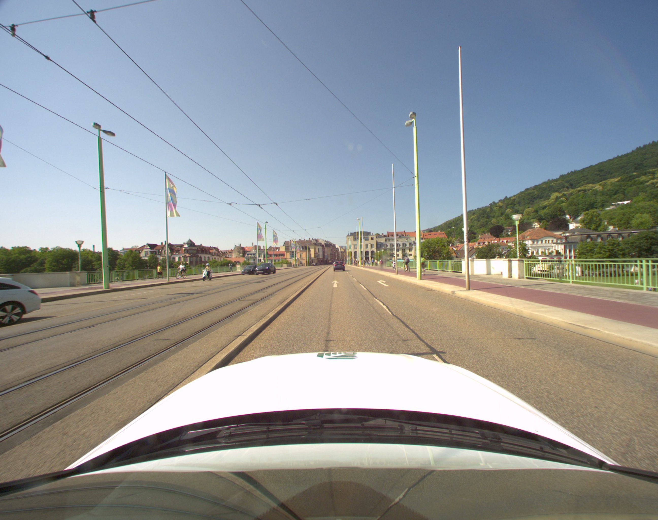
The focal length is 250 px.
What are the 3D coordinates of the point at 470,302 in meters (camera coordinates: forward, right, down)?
(8.37, 4.64, 1.49)

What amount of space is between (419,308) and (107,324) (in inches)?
330

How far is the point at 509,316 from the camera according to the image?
6.39 metres

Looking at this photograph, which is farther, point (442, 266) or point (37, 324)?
point (442, 266)

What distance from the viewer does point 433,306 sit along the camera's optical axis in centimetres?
790

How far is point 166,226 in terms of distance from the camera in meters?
22.5

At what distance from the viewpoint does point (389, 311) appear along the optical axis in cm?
724

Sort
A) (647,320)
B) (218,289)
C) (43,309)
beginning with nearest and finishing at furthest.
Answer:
(647,320), (43,309), (218,289)

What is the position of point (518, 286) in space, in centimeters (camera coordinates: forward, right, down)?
(1040, 783, 115)

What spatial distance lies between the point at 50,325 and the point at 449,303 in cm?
1149

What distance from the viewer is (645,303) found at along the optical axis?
6.25 metres

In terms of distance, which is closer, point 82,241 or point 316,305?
point 316,305

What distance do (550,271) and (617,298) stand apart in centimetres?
518

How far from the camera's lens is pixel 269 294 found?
10.9 m

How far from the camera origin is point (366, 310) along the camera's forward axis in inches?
293

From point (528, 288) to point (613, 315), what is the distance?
4.65 m

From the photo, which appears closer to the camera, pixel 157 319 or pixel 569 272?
pixel 157 319

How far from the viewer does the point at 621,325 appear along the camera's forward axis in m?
4.62

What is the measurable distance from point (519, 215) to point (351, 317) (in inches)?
483

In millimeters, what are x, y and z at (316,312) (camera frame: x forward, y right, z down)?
(7313, -504, 1578)

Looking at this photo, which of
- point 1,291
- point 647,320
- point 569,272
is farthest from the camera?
point 569,272

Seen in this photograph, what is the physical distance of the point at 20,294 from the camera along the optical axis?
714 cm

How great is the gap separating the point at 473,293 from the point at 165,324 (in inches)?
387
